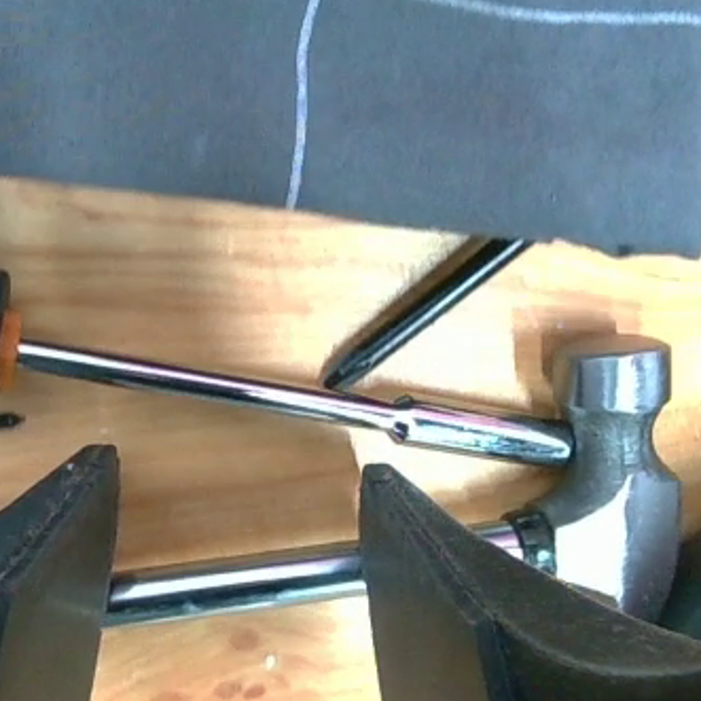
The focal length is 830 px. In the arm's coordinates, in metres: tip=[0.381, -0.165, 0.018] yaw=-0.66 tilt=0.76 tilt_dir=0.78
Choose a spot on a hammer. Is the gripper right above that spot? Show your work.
Hammer: pixel (613, 450)
Spot straight below the gripper: (232, 465)
Gap right in the picture ≈ 0.066 m
Gap up in the picture ≈ 0.007 m
Picture right, in the arm's axes = (cos(yaw), sin(yaw)) = (cos(-0.66), sin(-0.66)) = (0.790, -0.613)
Picture up, in the arm's axes = (-sin(yaw), cos(yaw)) = (0.613, 0.790)
Move = gap right × picture right + gap up × picture up = 0.066 × (0.790, -0.613) + 0.007 × (0.613, 0.790) = (0.056, -0.035) m
Target = tip + move = (0.381, -0.165) + (0.056, -0.035) = (0.437, -0.200) m
Length of the move = √(0.056² + (-0.035)²) = 0.066 m
Lined up (within 0.02 m)? 0.066 ≥ 0.02, so no
